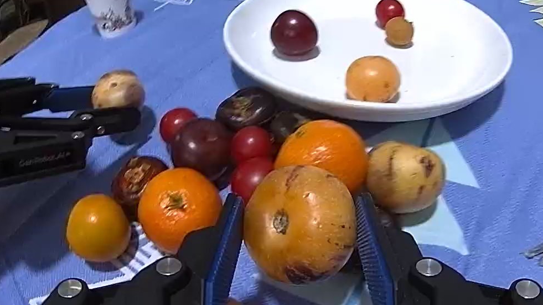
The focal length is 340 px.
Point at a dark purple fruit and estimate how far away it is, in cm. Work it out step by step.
Position in the image: (201, 145)
Edge pixels: (175, 135), (229, 156)
Size in the image = sqrt((229 - 175)^2 + (156 - 135)^2) = 58 px
True size ≈ 3.4 cm
Distance = focal length * true size / size in the image = 340 * 3.4 / 58 = 19.9 cm
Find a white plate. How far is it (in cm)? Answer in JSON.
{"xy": [459, 55], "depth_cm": 29.0}
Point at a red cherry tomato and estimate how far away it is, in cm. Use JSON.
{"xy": [174, 120], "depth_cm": 21.5}
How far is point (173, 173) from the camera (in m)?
0.17
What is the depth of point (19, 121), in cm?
14.1
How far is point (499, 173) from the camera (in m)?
0.20
